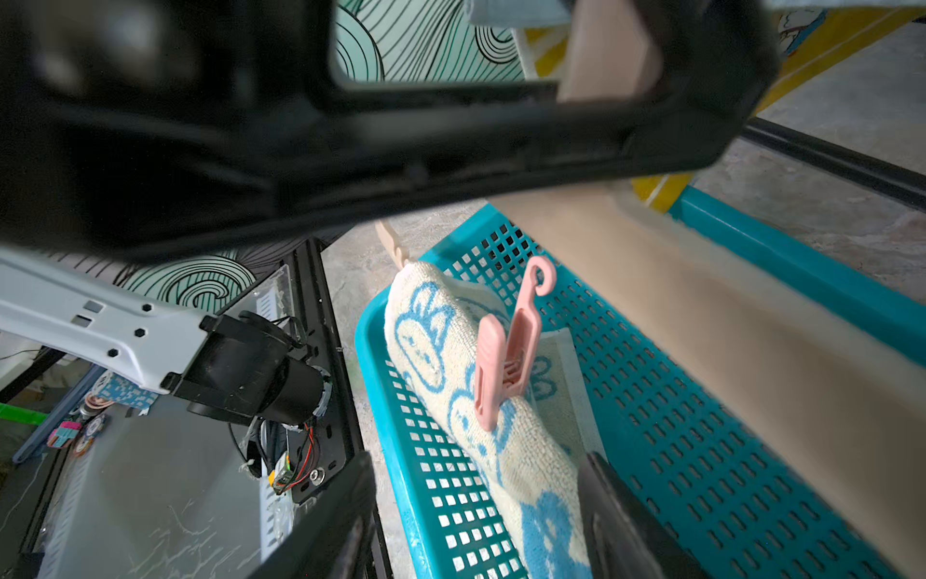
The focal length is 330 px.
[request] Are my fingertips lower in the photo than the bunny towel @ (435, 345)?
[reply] yes
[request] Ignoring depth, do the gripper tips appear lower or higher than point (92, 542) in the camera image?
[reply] higher
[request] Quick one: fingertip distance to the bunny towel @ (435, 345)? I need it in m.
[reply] 0.092
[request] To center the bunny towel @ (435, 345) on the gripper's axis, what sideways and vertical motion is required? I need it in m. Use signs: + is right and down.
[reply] [-0.021, 0.021]
